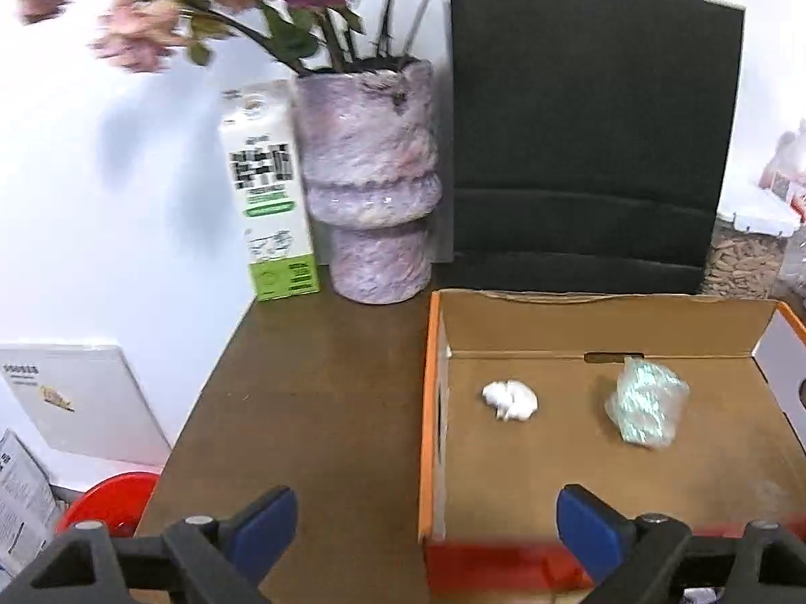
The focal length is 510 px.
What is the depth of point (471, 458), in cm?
36.7
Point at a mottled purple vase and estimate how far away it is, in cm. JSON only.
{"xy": [365, 126], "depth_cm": 39.5}
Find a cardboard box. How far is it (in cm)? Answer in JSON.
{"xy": [773, 436], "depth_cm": 36.1}
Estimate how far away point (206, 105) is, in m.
0.500
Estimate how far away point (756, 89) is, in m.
0.416
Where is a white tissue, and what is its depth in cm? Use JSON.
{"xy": [513, 399], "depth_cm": 38.3}
